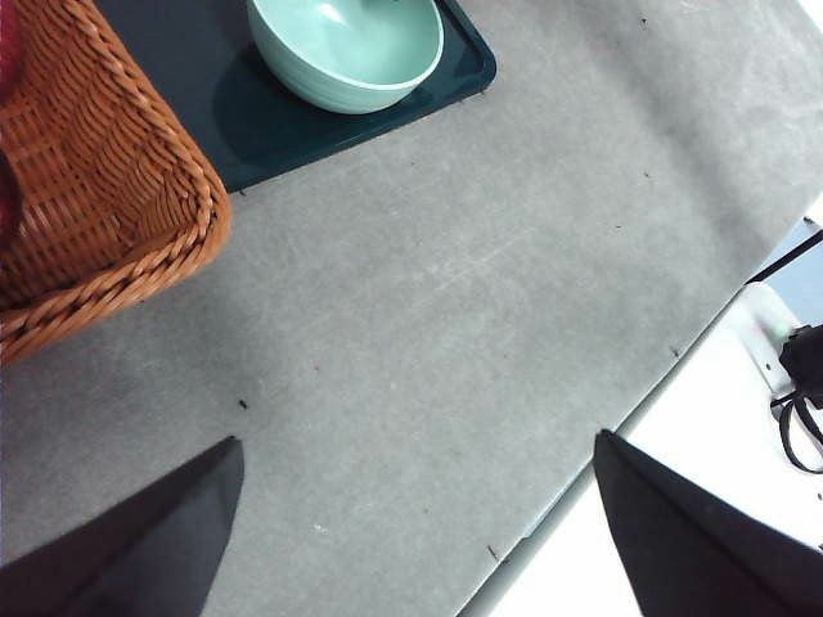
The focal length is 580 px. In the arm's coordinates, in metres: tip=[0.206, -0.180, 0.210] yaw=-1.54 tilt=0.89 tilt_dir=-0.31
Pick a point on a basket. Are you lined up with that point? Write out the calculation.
Basket: at (90, 192)
Going straight down, the gripper lands at: (272, 537)
Gap right in the picture: about -0.110 m
Gap up in the picture: about 0.153 m
Picture right, in the arm's axes = (cos(yaw), sin(yaw)) = (cos(-1.54), sin(-1.54)) = (0.031, -1.000)
Picture up, in the arm's axes = (-sin(yaw), cos(yaw)) = (1.000, 0.031)
Move = gap right * picture right + gap up * picture up = -0.110 * (0.031, -1.000) + 0.153 * (1.000, 0.031) = (0.150, 0.115) m
Goal = tip + move = (0.206, -0.180) + (0.150, 0.115) = (0.356, -0.065) m
Distance to move = sqrt(0.150^2 + 0.115^2) = 0.189 m
Lined up (within 0.02 m)? 0.189 >= 0.02, so no
